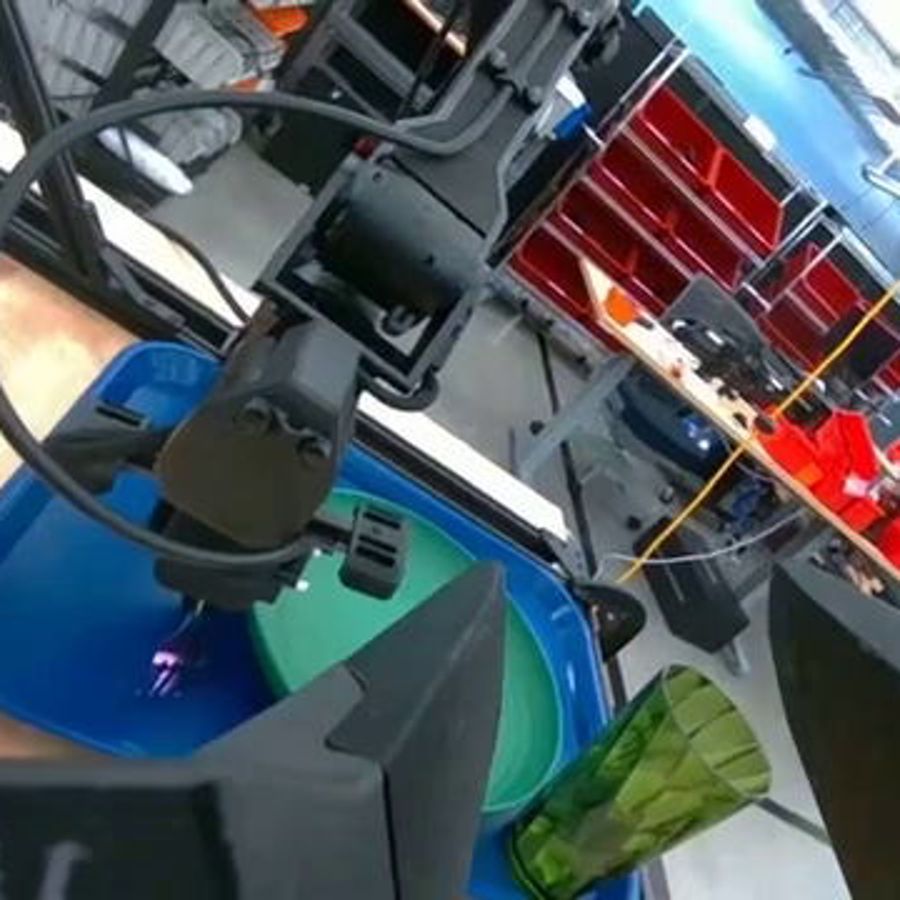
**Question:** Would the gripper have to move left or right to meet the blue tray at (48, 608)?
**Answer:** left

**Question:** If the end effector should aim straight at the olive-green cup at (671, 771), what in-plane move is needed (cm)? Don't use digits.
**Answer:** five centimetres right, twenty-six centimetres down

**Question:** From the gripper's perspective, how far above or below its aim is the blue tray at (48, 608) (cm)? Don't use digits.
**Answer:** fifteen centimetres down

